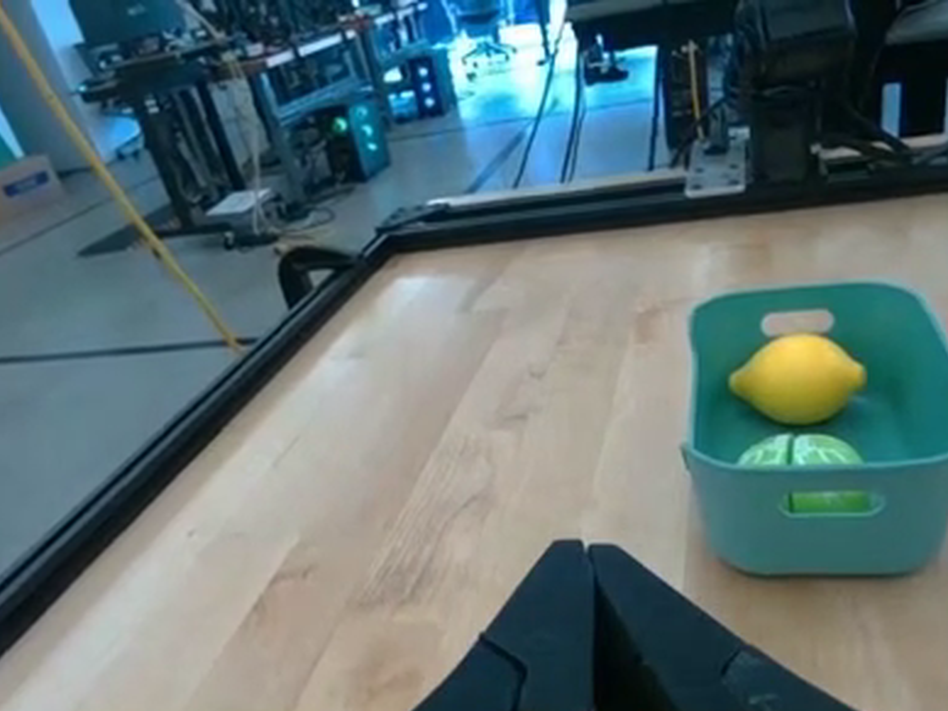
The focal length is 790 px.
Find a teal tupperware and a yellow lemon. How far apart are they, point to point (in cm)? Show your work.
Teal tupperware: at (910, 423), depth ≈ 34.3 cm
Yellow lemon: at (800, 377), depth ≈ 35.8 cm
Gap in the image plane ≈ 4.8 cm
Depth gap = 35.8 - 34.3 = 1.5 cm
Distance = √(gap in the image plane² + depth gap²) = √(4.8² + 1.5²) = 5.0 cm
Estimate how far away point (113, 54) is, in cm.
350.2
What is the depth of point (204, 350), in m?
2.83
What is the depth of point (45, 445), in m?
2.39
